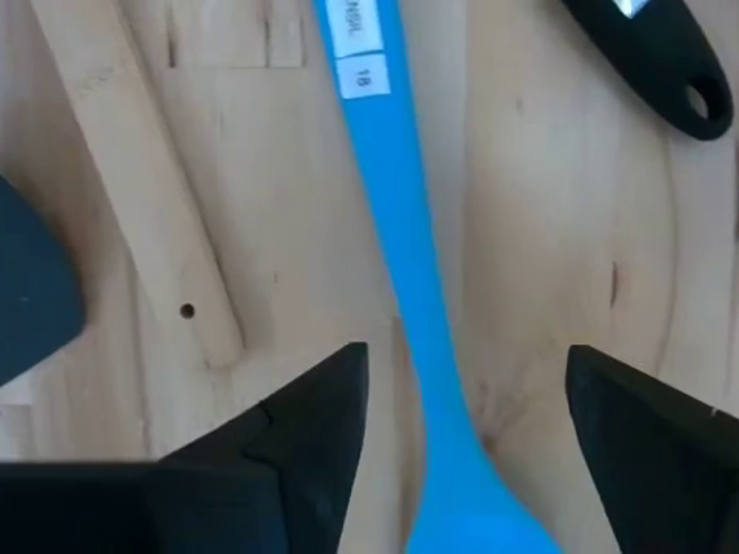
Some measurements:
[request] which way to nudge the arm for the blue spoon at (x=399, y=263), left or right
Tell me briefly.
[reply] left
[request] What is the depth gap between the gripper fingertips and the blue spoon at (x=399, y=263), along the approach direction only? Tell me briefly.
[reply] 0.03m from the fingertips.
